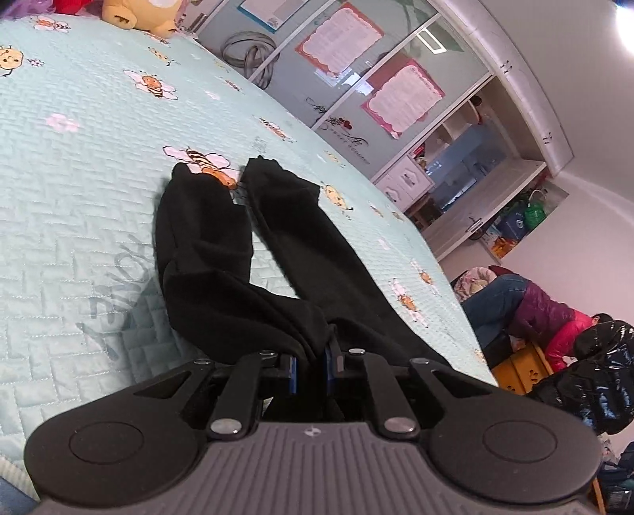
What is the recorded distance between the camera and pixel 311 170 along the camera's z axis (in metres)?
0.86

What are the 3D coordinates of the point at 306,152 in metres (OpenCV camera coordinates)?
(-0.024, -0.418, 1.001)

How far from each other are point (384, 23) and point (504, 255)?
92.65 inches

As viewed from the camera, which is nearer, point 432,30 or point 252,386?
point 252,386

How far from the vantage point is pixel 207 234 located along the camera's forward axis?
0.29 meters

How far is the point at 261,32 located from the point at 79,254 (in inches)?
97.97

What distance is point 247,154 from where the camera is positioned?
0.58m

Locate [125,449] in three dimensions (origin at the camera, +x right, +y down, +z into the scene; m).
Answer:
(-0.040, 0.038, 0.045)

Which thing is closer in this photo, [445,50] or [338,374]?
[338,374]

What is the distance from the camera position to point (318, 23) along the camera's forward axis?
1.75 m

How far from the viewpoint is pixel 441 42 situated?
1751 mm

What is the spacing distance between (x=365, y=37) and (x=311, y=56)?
1.555ft

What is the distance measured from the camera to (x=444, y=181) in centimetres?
319.4

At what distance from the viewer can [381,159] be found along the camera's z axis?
7.782 feet

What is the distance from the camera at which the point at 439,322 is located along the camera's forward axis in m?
0.81

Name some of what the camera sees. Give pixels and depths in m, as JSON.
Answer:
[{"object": "pale green quilted bed cover", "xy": [79, 178], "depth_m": 0.222}]

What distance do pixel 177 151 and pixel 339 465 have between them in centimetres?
46.2

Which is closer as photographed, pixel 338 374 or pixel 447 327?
pixel 338 374
